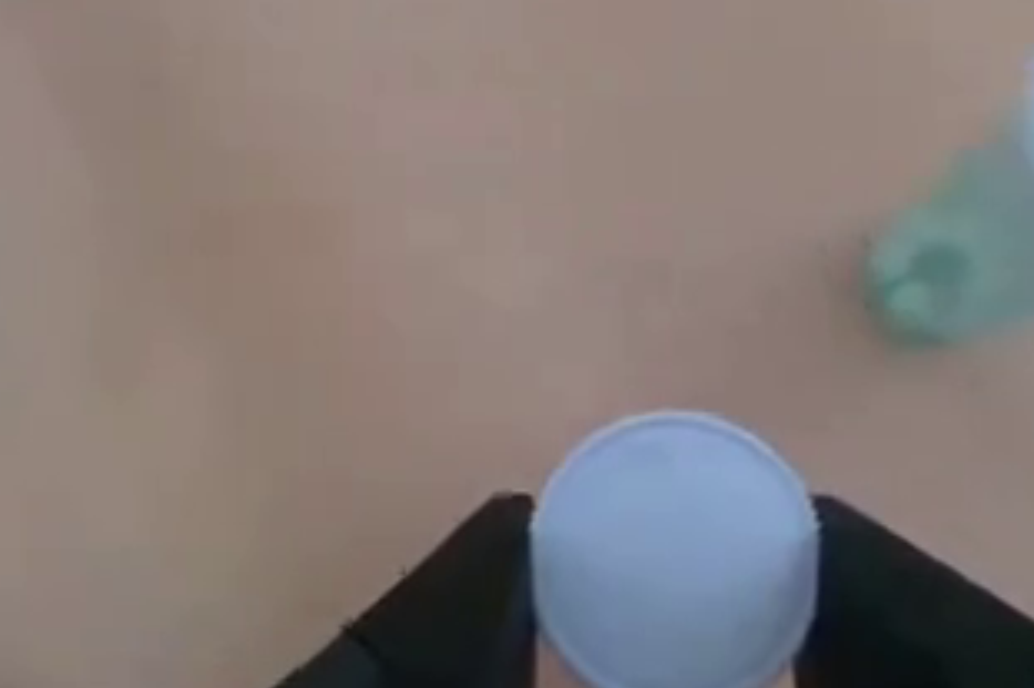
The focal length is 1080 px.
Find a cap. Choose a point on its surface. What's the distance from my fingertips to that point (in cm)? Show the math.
Where the fingertips would meet: pixel (669, 562), depth: about 10.9 cm
Cap: pixel (673, 530), depth: about 9.5 cm
Ahead = object depth - fingertip depth = 9.5 - 10.9 = -1.4 cm
Right of the fingertips: about -0.1 cm
Down from the fingertips: about -0.5 cm
Total distance = sqrt(ahead^2 + right^2 + down^2) = sqrt((-1.4)^2 + (-0.1)^2 + (-0.5)^2) = 1.5 cm
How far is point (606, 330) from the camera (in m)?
0.167
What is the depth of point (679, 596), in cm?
9.4
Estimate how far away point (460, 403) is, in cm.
16.4
